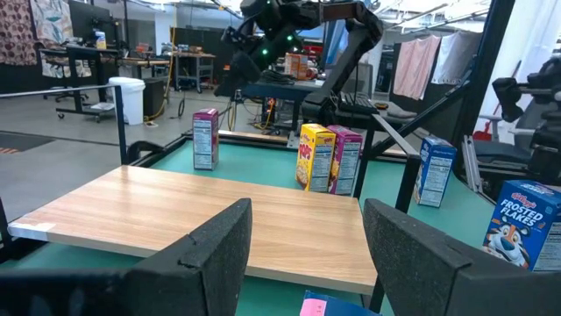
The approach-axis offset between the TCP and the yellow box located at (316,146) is 15.1 inches.
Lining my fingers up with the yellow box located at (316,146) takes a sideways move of 1.9 inches right.
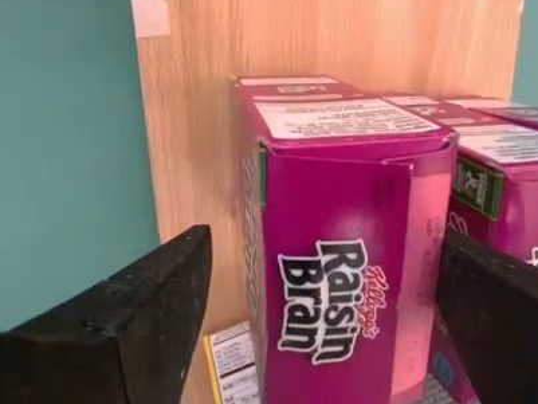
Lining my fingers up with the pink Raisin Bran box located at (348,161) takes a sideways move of 0.1 inches right.
